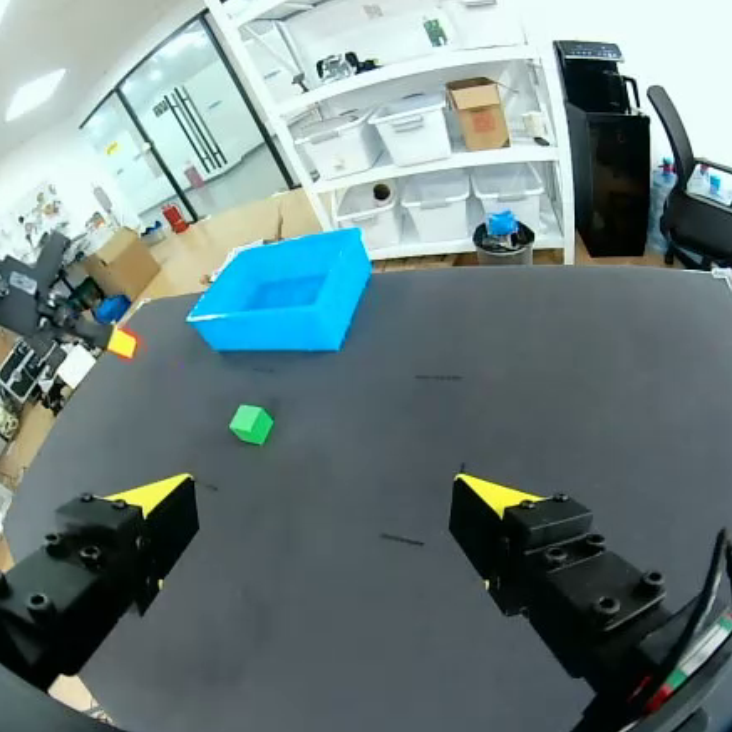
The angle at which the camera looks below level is 45 deg.
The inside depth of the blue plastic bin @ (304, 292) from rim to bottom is 69 millimeters.
